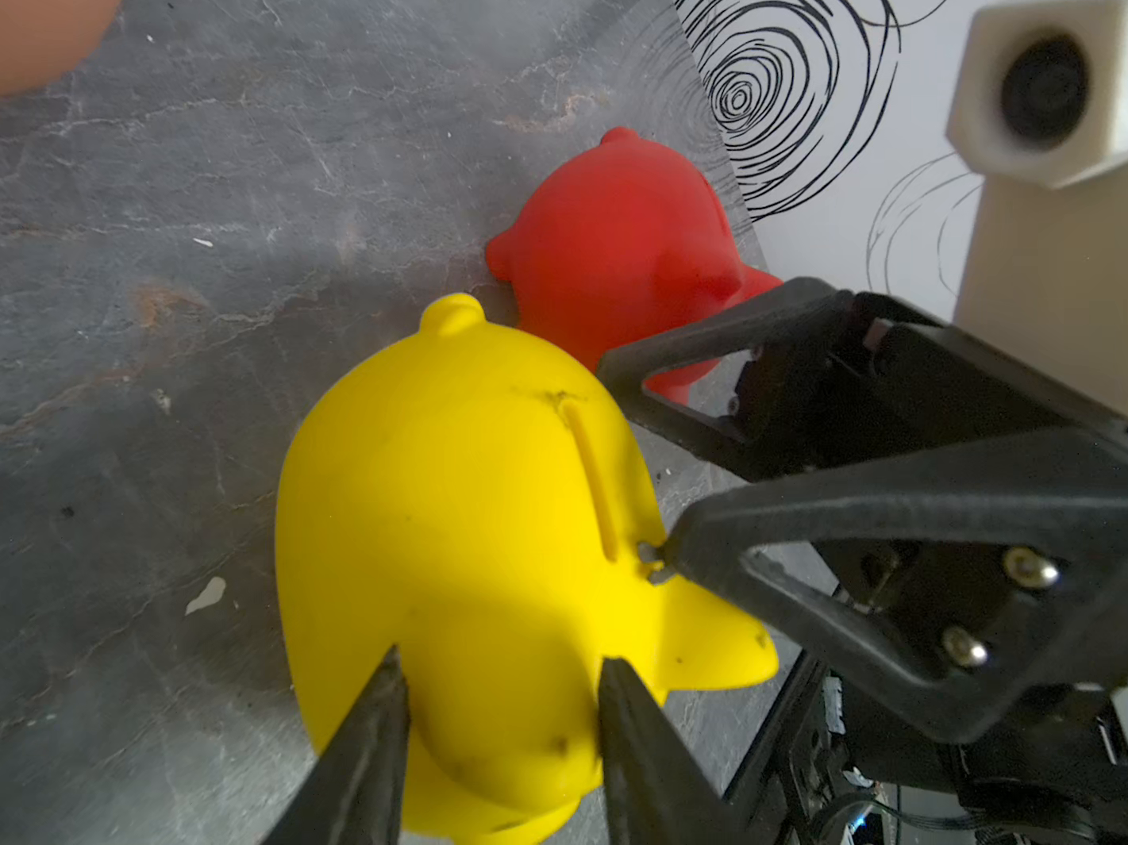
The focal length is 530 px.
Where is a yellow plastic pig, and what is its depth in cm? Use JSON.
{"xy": [470, 509], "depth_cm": 10.4}
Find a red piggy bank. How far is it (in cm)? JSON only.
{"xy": [618, 264], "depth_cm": 21.3}
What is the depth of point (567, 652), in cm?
9.6
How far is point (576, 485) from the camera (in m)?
0.111
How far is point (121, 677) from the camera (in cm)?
13.4
